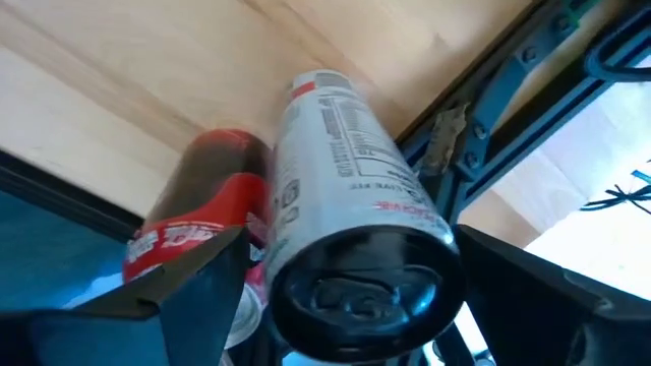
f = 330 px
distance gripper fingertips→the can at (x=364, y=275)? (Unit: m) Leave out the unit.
0.025
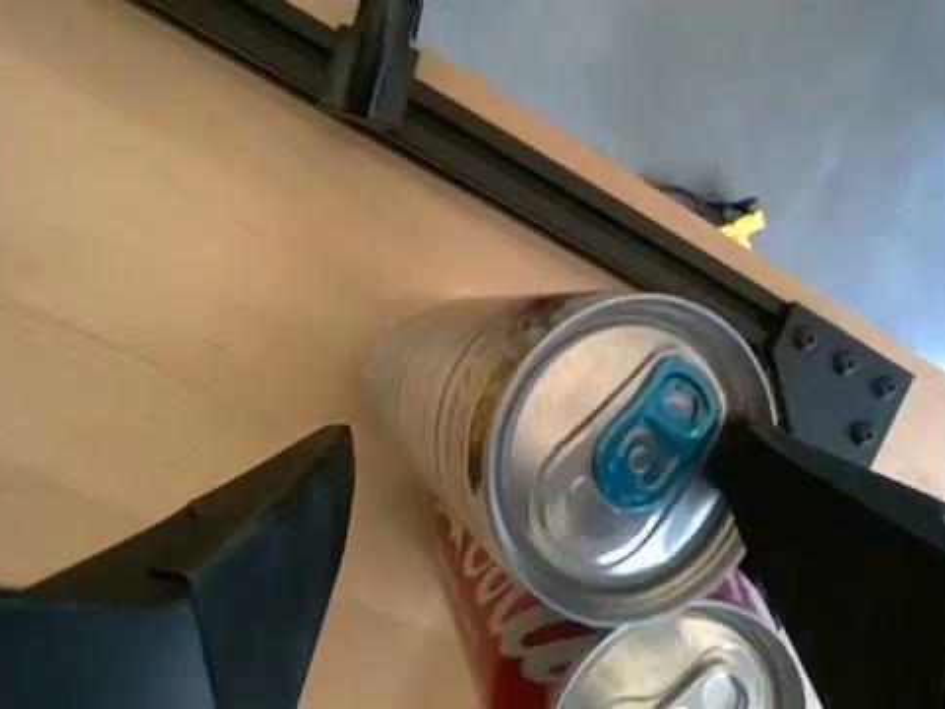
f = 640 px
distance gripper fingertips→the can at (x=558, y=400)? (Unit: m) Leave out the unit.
0.013
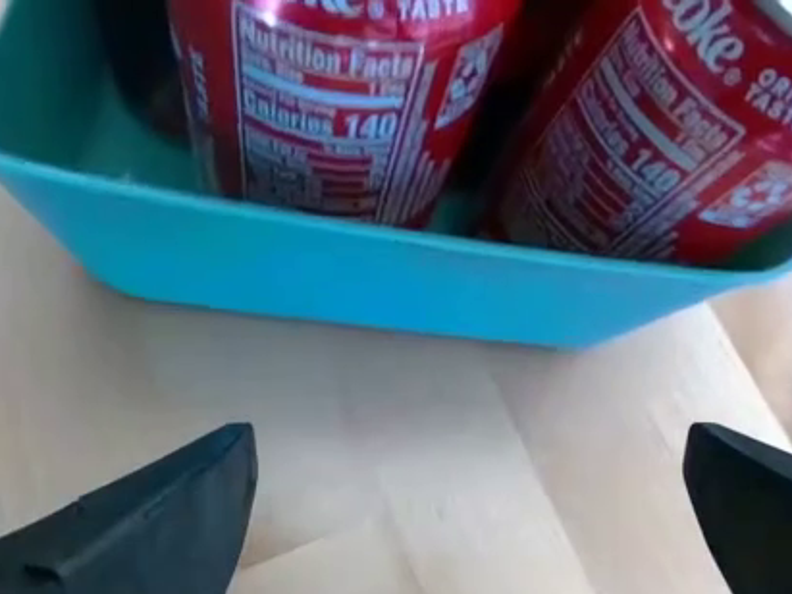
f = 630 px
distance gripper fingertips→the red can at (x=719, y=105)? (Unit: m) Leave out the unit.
0.084
